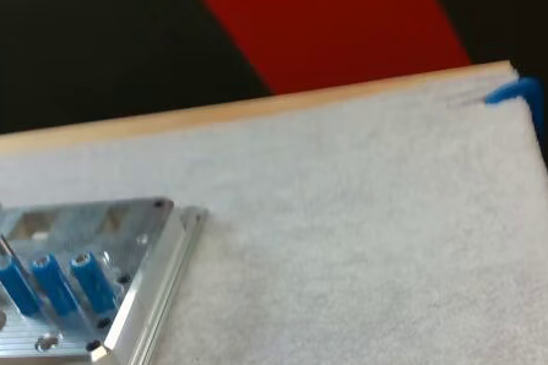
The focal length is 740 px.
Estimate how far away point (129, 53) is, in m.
1.16
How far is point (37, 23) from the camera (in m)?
1.14
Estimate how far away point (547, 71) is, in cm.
113.8
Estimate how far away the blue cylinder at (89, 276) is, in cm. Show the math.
Real size ~ 4.8 cm
Edges: (78, 255), (108, 310)
Apparent size = sqrt((108 - 78)**2 + (310 - 255)**2) = 63 px
Distance = focal length * real size / apparent size = 740 * 4.8 / 63 = 56.4 cm
